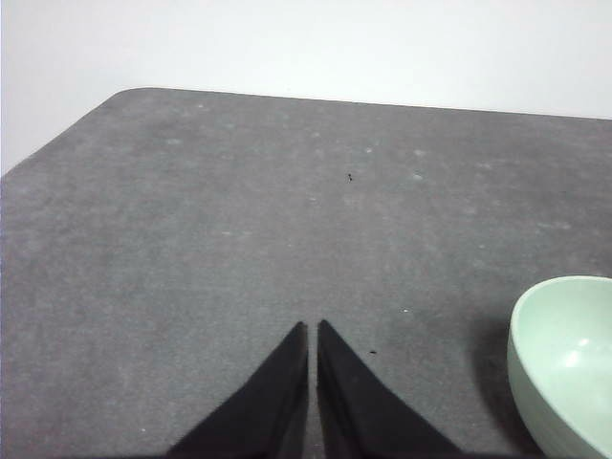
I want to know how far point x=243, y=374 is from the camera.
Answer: 24.9 cm
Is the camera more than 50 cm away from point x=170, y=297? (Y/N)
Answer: N
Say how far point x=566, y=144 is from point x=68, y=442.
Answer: 65.4 cm
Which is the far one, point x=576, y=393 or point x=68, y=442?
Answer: Point x=576, y=393
